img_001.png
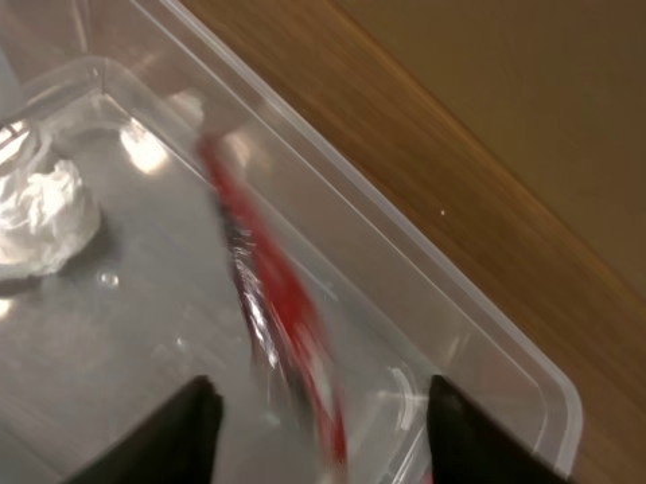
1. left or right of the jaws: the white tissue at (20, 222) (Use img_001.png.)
left
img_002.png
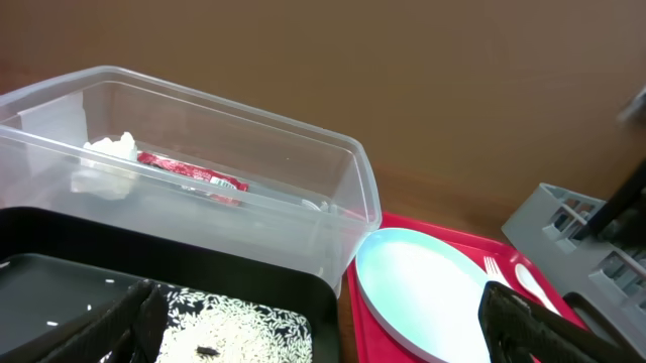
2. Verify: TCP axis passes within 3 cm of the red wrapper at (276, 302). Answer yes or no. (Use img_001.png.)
No.
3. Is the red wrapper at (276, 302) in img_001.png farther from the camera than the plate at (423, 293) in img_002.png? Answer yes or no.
No.
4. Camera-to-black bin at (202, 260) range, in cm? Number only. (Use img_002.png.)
26.7
